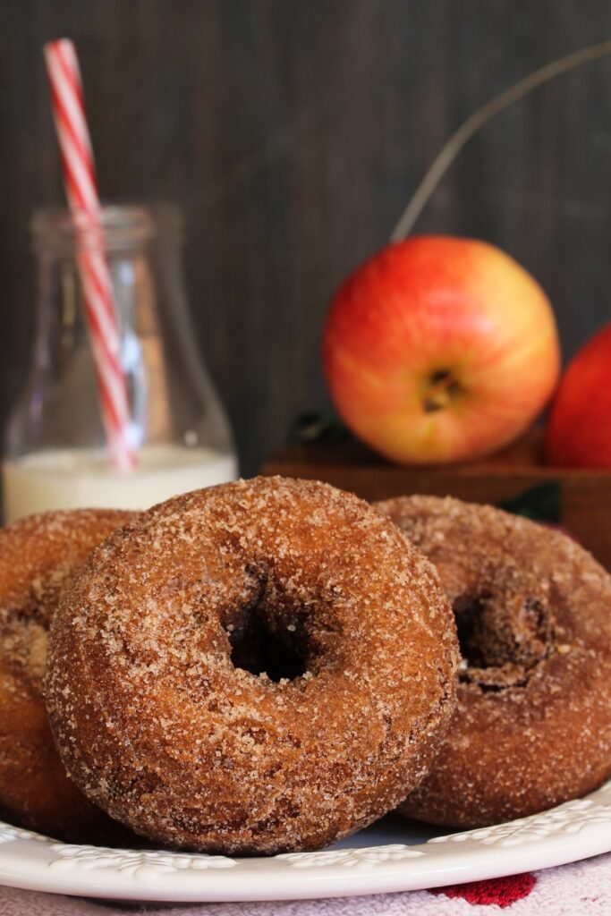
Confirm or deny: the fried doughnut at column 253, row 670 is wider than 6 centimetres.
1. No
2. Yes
2. Yes
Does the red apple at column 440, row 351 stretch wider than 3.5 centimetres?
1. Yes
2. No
1. Yes
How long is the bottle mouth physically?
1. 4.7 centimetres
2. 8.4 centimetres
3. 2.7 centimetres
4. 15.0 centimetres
1. 4.7 centimetres
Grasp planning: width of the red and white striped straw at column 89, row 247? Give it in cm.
0.7 centimetres
